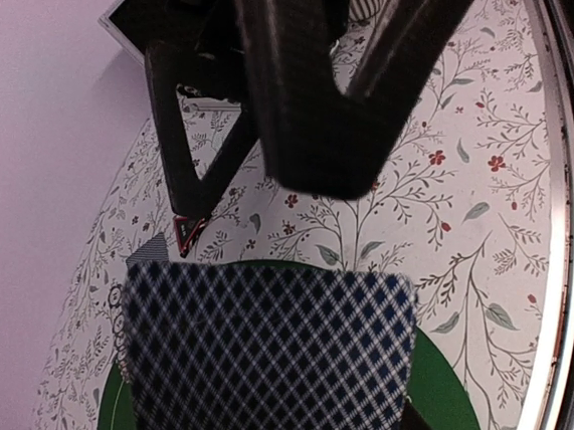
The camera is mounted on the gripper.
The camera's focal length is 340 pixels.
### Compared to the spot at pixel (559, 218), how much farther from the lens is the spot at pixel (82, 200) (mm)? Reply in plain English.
Roughly 333mm farther from the camera.

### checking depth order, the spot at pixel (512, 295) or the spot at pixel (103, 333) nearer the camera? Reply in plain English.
The spot at pixel (512, 295) is closest.

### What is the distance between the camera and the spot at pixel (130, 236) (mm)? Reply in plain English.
It's 517mm away.

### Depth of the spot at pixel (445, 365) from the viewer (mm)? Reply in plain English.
The spot at pixel (445, 365) sits about 241mm away.

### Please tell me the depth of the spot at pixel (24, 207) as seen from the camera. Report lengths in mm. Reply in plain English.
It's roughly 478mm from the lens.

